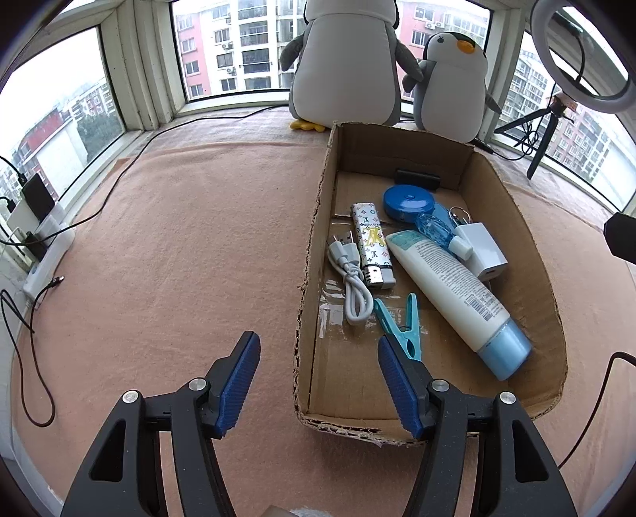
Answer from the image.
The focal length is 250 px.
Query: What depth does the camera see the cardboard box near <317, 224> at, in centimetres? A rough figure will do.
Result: I'd say 15 centimetres.
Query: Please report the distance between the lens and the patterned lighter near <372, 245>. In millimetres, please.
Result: 190 millimetres from the camera.
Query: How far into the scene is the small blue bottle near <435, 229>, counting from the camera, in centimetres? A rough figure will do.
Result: It's about 18 centimetres away.
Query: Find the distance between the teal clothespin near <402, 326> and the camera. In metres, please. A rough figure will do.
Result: Looks like 0.16 metres.
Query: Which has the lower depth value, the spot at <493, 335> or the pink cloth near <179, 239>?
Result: the spot at <493, 335>
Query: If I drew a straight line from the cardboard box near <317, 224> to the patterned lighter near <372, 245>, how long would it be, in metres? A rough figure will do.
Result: 0.06 metres
